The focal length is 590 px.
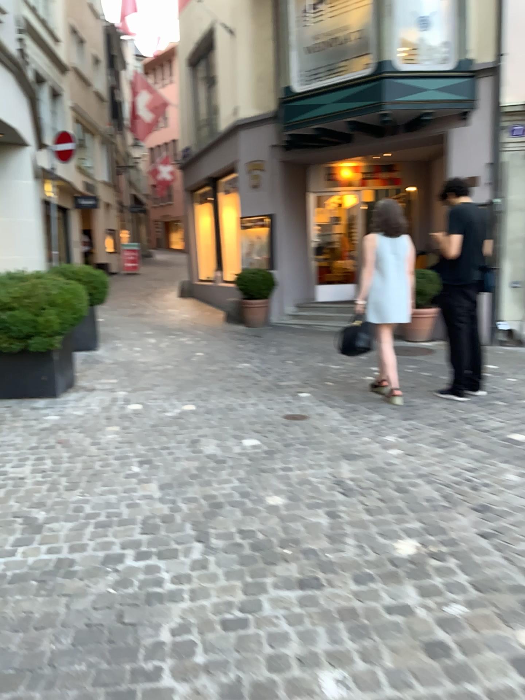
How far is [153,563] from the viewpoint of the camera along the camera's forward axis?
8.05 feet

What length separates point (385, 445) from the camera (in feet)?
12.9

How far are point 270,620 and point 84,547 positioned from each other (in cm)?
98

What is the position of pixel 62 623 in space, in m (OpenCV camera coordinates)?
(-0.70, 0.99, 2.06)

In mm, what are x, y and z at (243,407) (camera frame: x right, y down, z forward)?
(-151, 545, 4902)

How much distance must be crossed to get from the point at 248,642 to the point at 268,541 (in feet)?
2.32

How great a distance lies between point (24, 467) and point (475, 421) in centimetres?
322

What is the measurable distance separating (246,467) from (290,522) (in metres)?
0.77

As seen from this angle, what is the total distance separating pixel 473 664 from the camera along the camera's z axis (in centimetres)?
183

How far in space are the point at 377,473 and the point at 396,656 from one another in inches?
63.1

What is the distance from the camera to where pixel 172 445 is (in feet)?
12.9

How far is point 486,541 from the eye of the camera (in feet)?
8.56

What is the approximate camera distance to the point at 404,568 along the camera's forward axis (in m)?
2.39

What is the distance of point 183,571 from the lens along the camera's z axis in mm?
2385

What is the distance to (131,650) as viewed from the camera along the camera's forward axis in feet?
6.25

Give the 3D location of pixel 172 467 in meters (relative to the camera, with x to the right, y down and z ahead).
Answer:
(-0.54, 0.76, 3.54)

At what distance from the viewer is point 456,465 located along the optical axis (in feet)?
11.7
